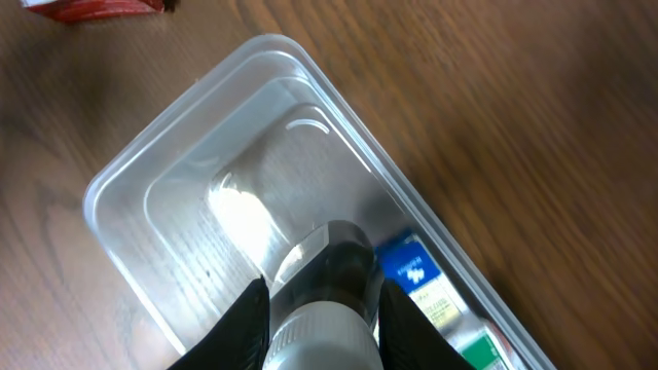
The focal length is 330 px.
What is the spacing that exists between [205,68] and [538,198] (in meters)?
0.259

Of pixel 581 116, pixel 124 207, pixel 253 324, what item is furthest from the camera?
pixel 124 207

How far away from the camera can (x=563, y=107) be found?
0.737ft

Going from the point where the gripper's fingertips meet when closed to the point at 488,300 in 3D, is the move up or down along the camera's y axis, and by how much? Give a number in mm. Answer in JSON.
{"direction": "down", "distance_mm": 49}

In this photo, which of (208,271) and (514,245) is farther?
(208,271)

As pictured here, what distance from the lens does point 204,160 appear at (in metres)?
0.256

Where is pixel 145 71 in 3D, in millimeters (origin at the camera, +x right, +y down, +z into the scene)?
(-140, -87, 257)

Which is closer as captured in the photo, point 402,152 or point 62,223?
point 402,152

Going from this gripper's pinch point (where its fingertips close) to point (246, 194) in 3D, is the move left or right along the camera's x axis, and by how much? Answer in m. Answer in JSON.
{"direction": "left", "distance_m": 0.060}

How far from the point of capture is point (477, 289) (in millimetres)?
238

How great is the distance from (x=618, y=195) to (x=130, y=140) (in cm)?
35.8

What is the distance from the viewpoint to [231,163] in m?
0.253

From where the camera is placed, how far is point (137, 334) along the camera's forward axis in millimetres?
272

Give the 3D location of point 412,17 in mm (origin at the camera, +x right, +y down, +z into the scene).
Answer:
(61, -116, 232)

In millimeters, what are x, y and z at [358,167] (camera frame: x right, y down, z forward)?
(23, -12, 243)

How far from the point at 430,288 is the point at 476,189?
78 millimetres

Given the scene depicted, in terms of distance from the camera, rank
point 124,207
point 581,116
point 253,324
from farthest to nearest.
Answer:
point 124,207, point 581,116, point 253,324

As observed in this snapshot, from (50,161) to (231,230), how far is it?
163 mm

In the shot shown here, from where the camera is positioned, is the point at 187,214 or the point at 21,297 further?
the point at 21,297

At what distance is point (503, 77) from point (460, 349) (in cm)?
17.8

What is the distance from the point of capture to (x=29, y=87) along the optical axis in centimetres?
26.8

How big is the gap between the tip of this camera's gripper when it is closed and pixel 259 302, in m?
0.023

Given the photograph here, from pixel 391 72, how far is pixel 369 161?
0.213ft

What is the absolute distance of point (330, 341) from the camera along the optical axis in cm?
7.8

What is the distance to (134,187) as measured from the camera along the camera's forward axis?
263 mm

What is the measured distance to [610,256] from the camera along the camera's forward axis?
0.746 feet

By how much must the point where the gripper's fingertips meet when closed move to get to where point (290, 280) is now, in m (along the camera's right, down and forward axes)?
(-0.013, 0.002, 0.034)
